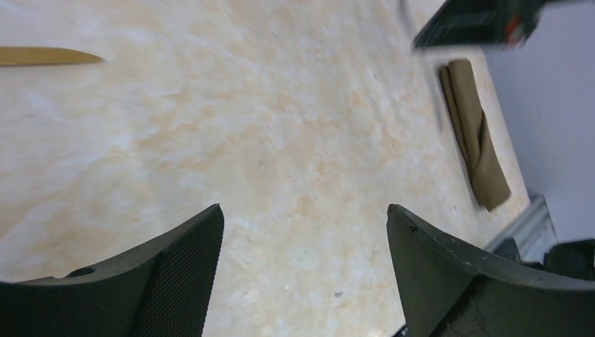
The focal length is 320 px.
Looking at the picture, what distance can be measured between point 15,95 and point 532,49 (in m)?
0.800

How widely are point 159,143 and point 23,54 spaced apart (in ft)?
0.322

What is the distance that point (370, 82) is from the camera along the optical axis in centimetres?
41.2

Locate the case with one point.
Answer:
(474, 135)

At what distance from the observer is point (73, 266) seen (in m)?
0.207

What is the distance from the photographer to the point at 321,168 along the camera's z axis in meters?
0.339

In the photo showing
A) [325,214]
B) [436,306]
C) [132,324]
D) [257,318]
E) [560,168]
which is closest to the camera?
[132,324]

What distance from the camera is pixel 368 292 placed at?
1.139 feet

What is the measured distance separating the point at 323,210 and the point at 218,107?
0.146 metres

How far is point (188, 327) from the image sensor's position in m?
0.105

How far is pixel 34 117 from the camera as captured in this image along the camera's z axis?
20.9cm

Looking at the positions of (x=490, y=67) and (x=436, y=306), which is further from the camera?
(x=490, y=67)

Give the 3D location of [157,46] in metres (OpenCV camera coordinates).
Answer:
(-0.115, -0.100, 0.263)

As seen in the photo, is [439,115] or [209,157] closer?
[209,157]

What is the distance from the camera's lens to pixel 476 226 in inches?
19.82

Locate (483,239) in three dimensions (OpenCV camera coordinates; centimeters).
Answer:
(30.5, 11.6, 50.9)

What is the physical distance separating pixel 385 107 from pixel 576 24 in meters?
0.461

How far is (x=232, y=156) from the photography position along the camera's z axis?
0.933ft
